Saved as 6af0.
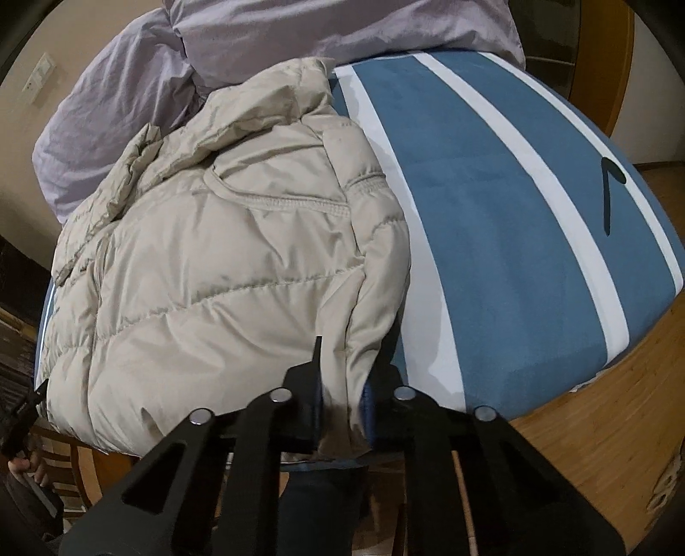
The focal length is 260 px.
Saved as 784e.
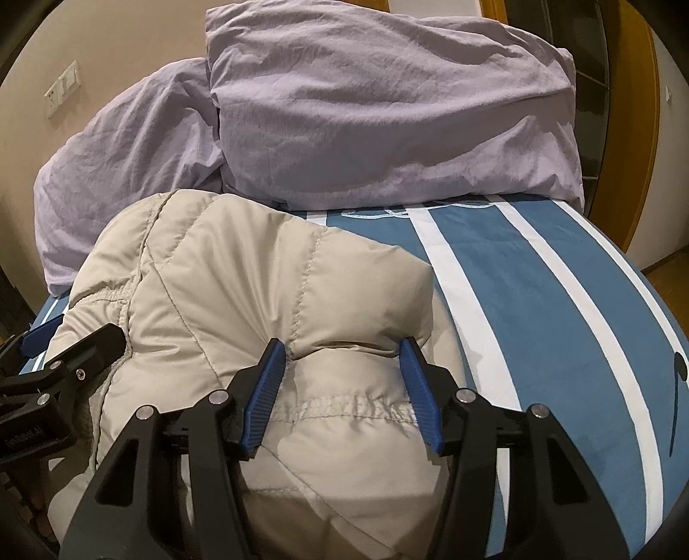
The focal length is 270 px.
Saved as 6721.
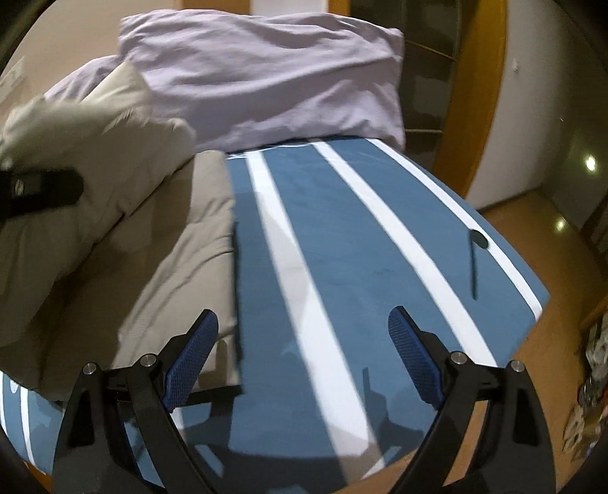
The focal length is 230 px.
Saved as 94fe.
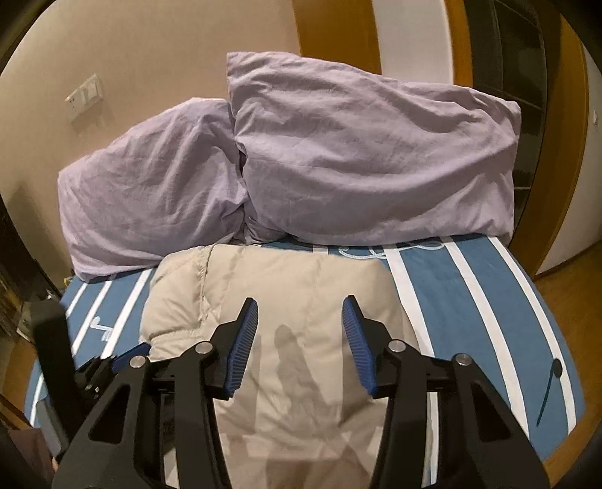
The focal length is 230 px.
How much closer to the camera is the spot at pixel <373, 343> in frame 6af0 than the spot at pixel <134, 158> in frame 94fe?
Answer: 0.256 meters
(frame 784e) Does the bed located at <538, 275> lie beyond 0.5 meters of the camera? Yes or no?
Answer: no
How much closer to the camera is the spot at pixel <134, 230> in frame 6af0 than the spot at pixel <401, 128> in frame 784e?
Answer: 0.100 meters
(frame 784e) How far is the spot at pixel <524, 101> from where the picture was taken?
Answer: approx. 0.261 meters
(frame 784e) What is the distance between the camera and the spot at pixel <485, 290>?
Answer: approx. 0.212 meters
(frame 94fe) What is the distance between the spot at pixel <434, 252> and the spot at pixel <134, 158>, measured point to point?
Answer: approx. 0.615 meters
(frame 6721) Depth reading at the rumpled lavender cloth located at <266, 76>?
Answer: approx. 0.342 meters
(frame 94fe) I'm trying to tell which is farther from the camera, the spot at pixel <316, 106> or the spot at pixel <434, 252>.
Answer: the spot at pixel <434, 252>
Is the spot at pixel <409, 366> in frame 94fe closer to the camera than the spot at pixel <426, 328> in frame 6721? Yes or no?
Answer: yes
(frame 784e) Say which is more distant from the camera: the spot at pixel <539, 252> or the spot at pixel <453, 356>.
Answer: the spot at pixel <539, 252>
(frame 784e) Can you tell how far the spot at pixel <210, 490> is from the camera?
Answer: approx. 0.038 meters
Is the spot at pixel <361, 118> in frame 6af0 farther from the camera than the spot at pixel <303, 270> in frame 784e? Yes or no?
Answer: yes
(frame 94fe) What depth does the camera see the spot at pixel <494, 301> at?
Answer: approx. 0.278 meters
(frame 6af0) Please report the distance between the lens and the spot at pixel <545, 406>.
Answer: approx. 0.096 meters
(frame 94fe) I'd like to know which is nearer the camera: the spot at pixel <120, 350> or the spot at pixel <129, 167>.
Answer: the spot at pixel <120, 350>
